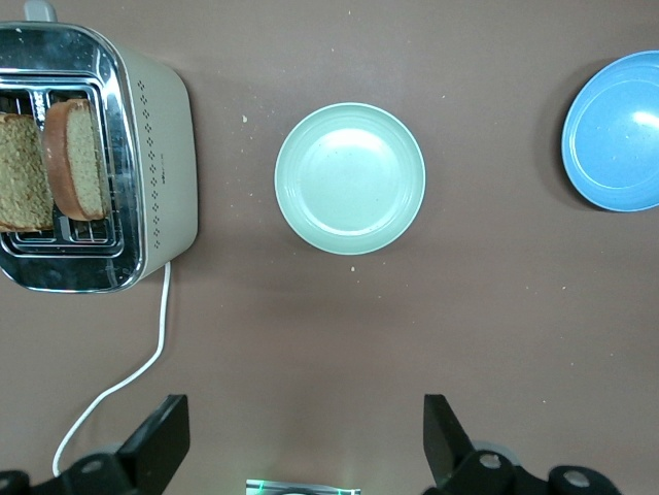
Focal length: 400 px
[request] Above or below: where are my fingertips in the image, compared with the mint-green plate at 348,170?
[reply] below
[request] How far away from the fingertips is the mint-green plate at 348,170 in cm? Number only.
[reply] 41.7
